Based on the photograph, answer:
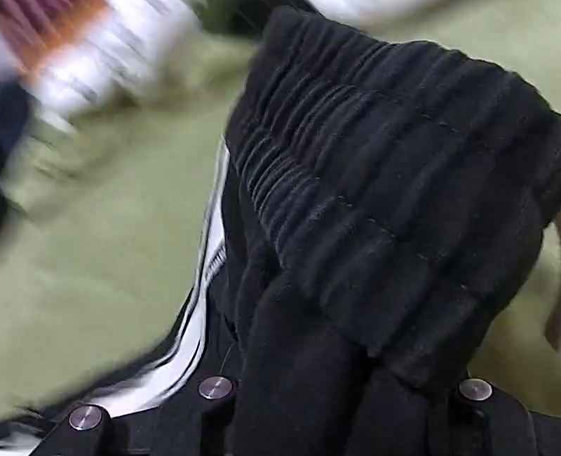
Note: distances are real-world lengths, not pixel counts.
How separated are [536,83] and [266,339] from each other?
1.080 feet

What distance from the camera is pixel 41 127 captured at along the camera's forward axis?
2.449 ft

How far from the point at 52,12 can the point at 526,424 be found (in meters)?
2.637

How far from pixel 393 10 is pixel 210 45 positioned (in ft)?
0.939

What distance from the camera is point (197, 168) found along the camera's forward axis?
1.679 ft

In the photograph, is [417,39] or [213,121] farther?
[213,121]

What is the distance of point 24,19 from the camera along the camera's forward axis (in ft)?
6.483

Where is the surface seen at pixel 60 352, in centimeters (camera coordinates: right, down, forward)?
(-24.7, 13.9, 42.2)

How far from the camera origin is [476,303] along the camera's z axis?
78mm

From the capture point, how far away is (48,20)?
1.996 metres

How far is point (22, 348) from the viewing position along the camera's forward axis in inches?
19.02

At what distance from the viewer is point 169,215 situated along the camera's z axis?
1.552 ft

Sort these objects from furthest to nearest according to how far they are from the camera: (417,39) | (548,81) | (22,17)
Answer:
(22,17) > (417,39) > (548,81)

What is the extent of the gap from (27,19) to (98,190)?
6.827ft

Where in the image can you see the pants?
[394, 181]

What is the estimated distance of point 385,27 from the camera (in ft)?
1.636

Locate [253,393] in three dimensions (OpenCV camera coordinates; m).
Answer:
(-0.006, 0.034, 0.084)
